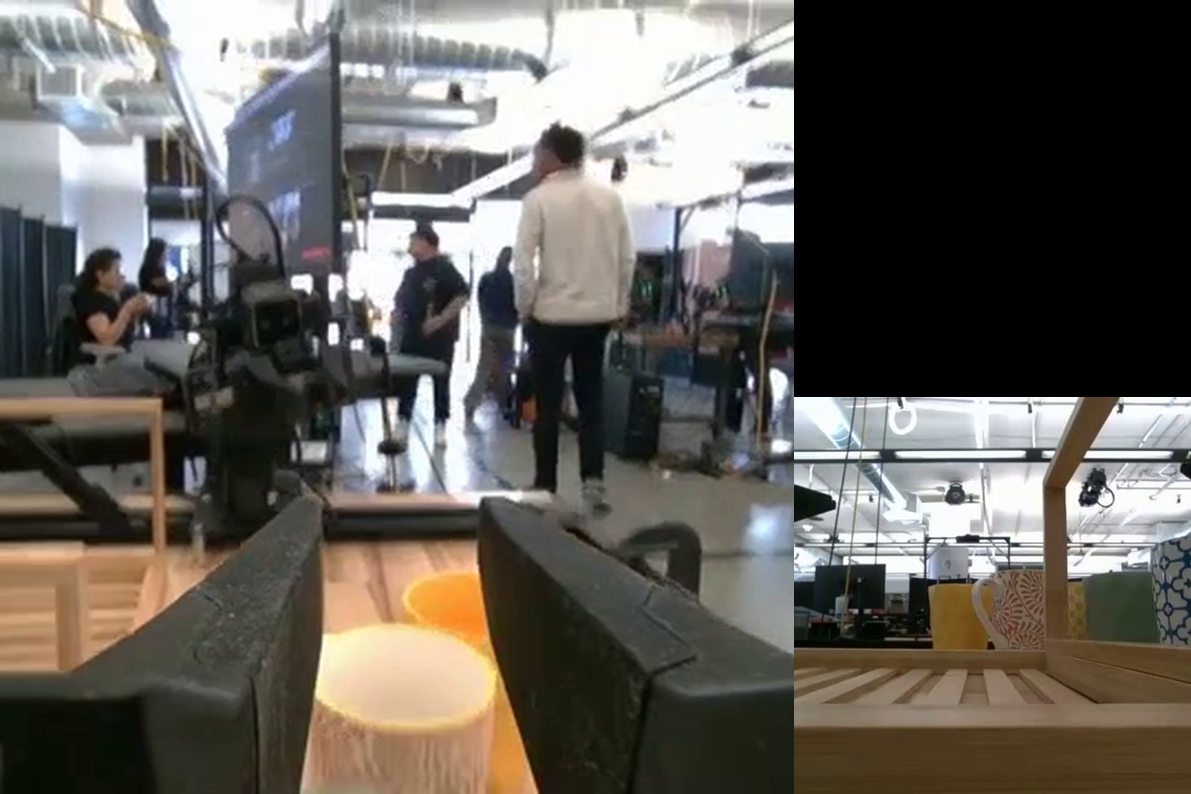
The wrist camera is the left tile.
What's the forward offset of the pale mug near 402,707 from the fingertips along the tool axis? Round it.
5 in
